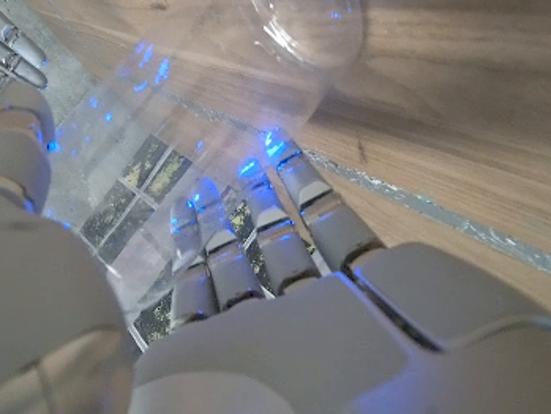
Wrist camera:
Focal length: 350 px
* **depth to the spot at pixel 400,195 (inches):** 9.3
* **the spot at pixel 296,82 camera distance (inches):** 5.7
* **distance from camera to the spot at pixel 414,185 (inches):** 8.5
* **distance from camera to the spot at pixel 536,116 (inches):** 5.2
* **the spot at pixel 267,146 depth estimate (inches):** 5.4
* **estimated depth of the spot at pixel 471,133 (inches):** 6.2
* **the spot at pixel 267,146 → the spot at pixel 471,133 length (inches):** 3.3
